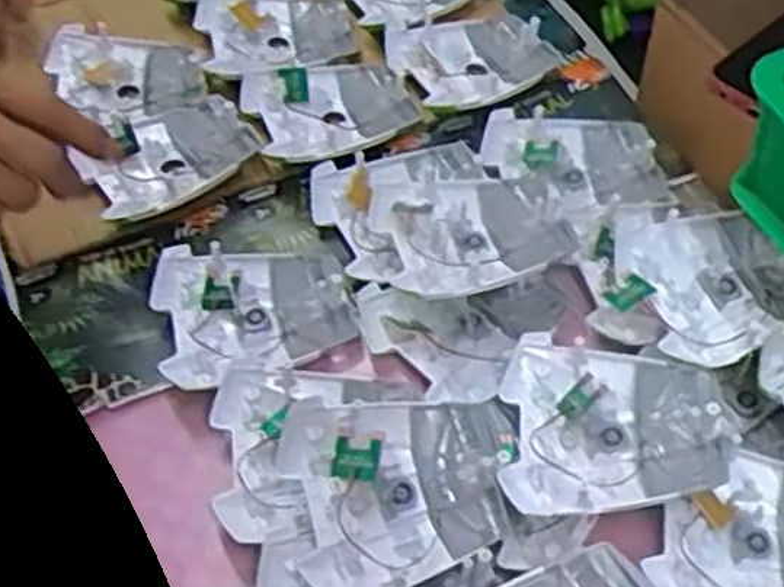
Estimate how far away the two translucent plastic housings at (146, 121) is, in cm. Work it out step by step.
Opposite edges: (71, 24), (184, 205)
True size ≈ 14.3 cm
Apparent size = √((184 - 71)² + (205 - 24)²) = 213 px
Focal length ≈ 1000 px
Depth = focal length × true size / apparent size = 1000 × 14.3 / 213 = 67.1 cm
